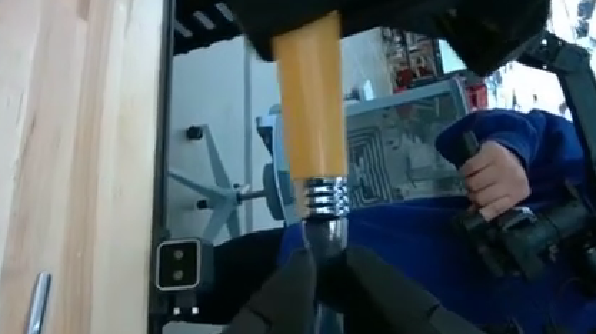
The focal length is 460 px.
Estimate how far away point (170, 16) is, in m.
0.525
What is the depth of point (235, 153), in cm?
233.9
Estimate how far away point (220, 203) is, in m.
1.919
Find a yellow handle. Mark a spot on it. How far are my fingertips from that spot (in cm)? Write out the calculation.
Where the fingertips would meet: at (325, 265), depth ≈ 11.0 cm
Yellow handle: at (305, 49), depth ≈ 10.5 cm
Forward = object depth - fingertip depth = 10.5 - 11.0 = -0.5 cm
Right of the fingertips ≈ -0.5 cm
Down from the fingertips ≈ -5.0 cm
Straight-line distance = sqrt(forward^2 + right^2 + down^2) = sqrt((-0.5)^2 + (-0.5)^2 + (-5.0)^2) = 5.0 cm
